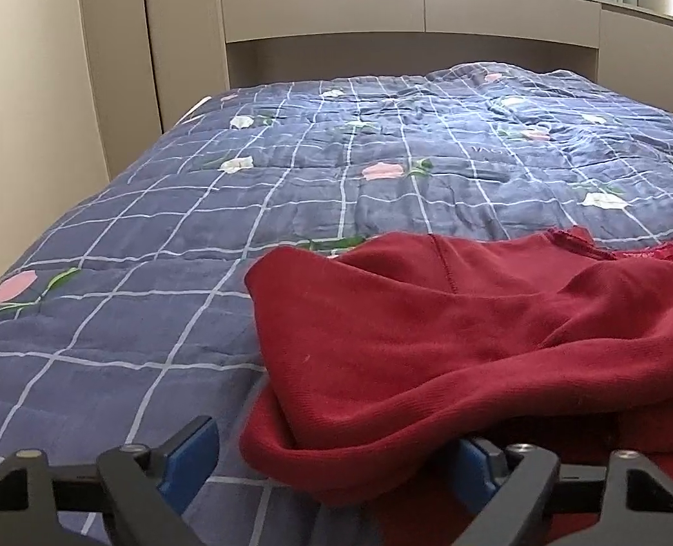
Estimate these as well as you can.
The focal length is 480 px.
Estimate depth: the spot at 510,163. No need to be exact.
20 inches.
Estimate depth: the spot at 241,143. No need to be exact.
24 inches.
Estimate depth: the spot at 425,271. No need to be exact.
10 inches.
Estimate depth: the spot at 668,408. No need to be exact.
6 inches.
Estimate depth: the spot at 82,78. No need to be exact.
59 inches.
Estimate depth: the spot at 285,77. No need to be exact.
73 inches.
